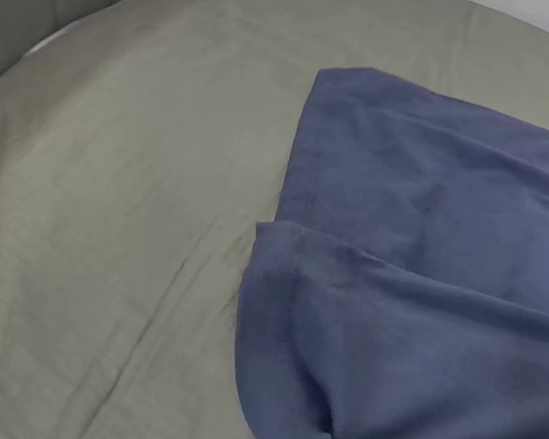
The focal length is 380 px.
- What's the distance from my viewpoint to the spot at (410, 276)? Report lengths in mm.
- Approximately 184 mm.
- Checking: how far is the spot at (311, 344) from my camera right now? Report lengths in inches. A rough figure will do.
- Approximately 6 in.
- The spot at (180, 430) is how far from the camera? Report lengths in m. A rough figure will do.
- Approximately 0.14 m.
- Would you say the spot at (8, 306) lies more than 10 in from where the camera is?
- No.
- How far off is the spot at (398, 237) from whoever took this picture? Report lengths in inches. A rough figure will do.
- Approximately 8 in.
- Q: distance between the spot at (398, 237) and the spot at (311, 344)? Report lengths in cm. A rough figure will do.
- Approximately 9 cm.
